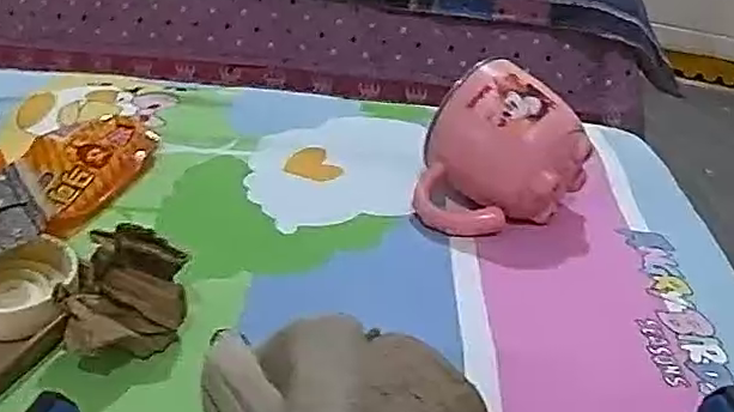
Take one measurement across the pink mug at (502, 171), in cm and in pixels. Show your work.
Actual size ≈ 8.4 cm
Edges: (440, 109), (549, 218)
Size in pixels = √((549 - 440)² + (218 - 109)²) = 154 px
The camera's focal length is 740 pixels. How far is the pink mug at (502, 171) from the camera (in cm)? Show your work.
Distance from the camera = focal length · actual size / size in pixels = 740 · 8.4 / 154 = 40.4 cm
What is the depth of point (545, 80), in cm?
114.8
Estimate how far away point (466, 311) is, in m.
0.331
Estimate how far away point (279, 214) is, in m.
0.389
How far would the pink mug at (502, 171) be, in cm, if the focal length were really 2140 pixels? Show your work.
Distance from the camera = focal length · actual size / size in pixels = 2140 · 8.4 / 154 = 116.7 cm
